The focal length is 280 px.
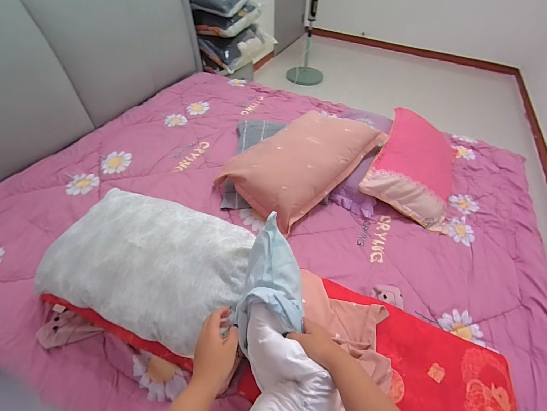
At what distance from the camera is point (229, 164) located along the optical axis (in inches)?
44.86

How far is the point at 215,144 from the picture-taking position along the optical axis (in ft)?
4.627

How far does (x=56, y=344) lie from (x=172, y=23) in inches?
65.70

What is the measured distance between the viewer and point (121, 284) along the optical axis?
671 millimetres

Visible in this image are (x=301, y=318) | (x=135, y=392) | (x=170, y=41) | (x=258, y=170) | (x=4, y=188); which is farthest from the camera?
(x=170, y=41)

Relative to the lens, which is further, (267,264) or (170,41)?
(170,41)

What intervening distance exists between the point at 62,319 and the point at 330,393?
81.6 centimetres

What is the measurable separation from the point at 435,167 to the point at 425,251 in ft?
1.379

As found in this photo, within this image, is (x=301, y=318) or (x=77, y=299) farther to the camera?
(x=77, y=299)

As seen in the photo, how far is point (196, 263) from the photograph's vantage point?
70.4 cm

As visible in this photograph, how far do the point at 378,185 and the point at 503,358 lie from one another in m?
0.648

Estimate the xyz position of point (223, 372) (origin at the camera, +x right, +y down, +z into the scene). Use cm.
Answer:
(-7.4, 25.3, 42.4)

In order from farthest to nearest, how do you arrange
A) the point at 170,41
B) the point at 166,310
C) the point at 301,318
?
the point at 170,41 → the point at 166,310 → the point at 301,318

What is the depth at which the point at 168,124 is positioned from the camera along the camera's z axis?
1509mm

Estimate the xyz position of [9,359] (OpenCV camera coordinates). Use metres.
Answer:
(-0.736, 0.431, 0.812)

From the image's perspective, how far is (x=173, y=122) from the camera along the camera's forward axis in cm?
153.3

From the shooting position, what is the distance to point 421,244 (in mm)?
1035

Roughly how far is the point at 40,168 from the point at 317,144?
1190mm

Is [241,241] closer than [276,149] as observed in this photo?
Yes

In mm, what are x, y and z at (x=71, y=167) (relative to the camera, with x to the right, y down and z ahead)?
(-883, -168, 1264)

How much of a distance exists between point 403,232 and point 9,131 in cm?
166.0

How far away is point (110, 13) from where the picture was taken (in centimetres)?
137.3

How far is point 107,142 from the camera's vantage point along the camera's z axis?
4.567ft
